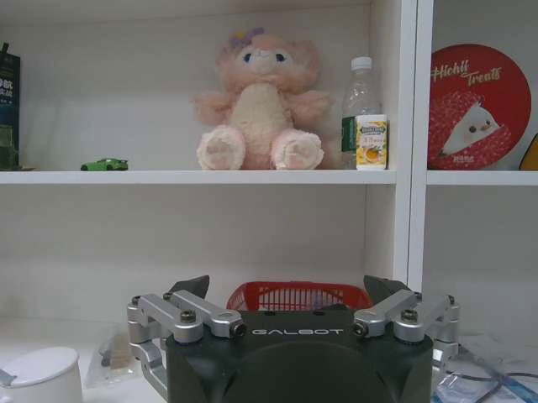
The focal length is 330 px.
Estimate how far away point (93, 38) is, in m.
0.707
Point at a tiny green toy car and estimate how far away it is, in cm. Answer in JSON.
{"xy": [105, 164], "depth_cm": 57.4}
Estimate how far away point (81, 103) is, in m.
0.726
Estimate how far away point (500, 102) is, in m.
0.555
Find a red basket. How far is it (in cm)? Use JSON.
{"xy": [298, 295], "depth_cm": 69.2}
